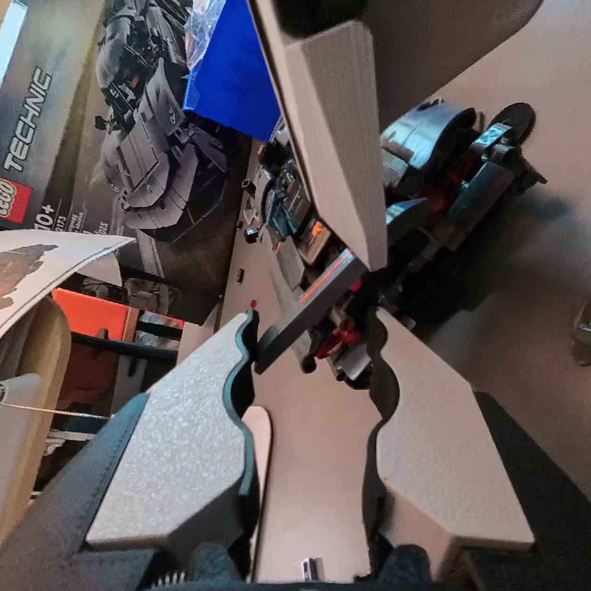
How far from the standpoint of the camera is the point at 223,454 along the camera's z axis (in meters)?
0.073

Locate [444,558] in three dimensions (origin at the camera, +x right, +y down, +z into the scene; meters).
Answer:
(0.025, 0.044, 0.056)

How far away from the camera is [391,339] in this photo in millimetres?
111

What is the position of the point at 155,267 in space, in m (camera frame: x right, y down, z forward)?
(-0.164, -0.026, 0.464)

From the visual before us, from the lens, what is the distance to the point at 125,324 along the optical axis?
64.86 inches

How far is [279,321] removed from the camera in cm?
12.8

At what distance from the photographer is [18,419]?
233mm

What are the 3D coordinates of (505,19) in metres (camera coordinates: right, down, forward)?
(0.043, -0.055, 0.085)

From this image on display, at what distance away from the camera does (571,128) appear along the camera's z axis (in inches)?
6.40

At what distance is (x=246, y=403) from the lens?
10.4 cm

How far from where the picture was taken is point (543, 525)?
0.056 metres

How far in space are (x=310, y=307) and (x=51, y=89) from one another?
46.9 centimetres

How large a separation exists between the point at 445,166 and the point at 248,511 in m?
0.132

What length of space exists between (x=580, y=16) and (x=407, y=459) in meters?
0.211

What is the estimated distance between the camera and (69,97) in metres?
0.459

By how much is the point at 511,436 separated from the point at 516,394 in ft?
0.259
